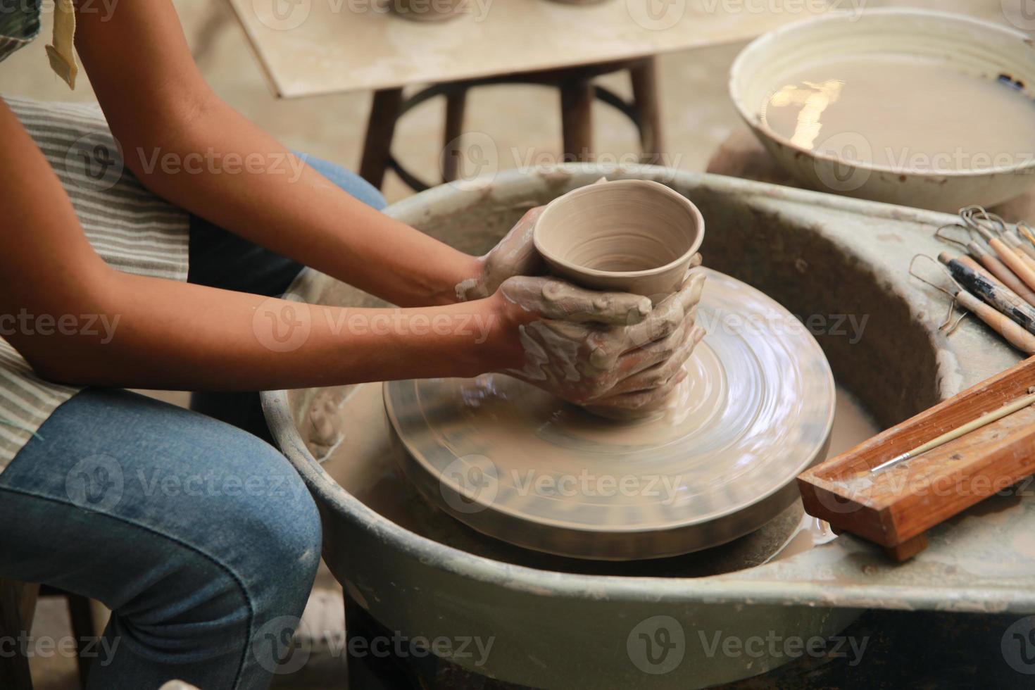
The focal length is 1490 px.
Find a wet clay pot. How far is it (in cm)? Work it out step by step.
Position in the image: (621, 236)
Edge pixels: (534, 234), (702, 238)
Apparent size = √((702 − 534)² + (238 − 234)²) = 168 px
Actual size ≈ 11.0 cm
Depth = focal length × actual size / apparent size = 1490 × 11.0 / 168 = 97.6 cm
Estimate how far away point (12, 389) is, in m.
0.844
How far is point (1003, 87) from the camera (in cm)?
124.1
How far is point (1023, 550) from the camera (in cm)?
84.1
